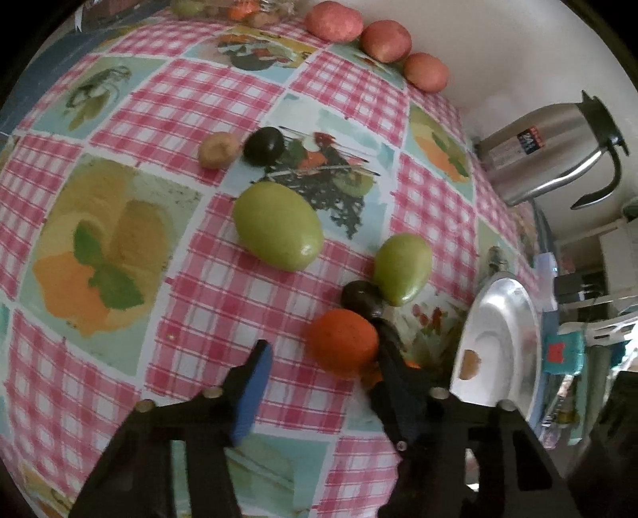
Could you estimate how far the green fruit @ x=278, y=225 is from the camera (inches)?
roughly 4.5 inches
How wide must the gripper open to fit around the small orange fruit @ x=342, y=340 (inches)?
roughly 1.3 inches
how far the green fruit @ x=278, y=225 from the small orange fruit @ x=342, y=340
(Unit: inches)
roughly 2.5 inches
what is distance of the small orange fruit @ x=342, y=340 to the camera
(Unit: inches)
roughly 4.6 inches
